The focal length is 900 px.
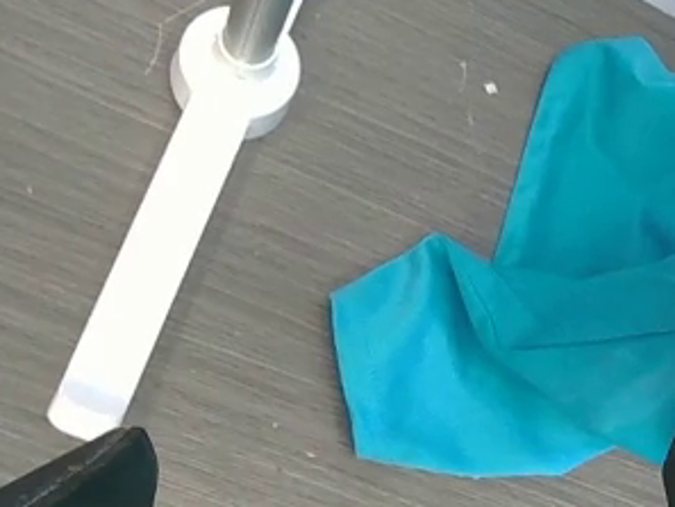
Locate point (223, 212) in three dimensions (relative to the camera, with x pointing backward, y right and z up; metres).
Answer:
(-0.439, -0.054, 0.019)

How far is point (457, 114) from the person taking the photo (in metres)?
0.49

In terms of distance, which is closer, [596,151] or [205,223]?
[205,223]

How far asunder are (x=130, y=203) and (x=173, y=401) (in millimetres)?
95

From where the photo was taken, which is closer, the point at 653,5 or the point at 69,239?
the point at 69,239

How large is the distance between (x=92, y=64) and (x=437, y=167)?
0.580 feet

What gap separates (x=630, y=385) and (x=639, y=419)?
0.02 m

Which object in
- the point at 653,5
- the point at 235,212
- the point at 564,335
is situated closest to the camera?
the point at 564,335

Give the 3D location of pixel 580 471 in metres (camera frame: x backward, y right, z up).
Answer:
(-0.446, 0.126, -0.113)

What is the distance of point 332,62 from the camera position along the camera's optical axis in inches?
18.81

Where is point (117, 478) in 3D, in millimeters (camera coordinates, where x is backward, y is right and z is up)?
(-136, -33, -34)

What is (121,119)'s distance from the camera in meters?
0.44

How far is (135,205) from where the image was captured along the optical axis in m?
0.43

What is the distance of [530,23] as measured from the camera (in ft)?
1.70

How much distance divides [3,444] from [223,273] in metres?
0.12

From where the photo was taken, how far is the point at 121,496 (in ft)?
0.45

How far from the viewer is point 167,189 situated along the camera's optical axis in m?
0.41

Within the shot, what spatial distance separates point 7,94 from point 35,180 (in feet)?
0.14

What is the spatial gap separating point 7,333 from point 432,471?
0.20 m

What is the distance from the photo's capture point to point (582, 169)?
49.3 cm

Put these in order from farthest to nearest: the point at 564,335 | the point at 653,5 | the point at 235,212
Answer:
the point at 653,5
the point at 235,212
the point at 564,335

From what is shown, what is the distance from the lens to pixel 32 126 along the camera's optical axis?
429 mm
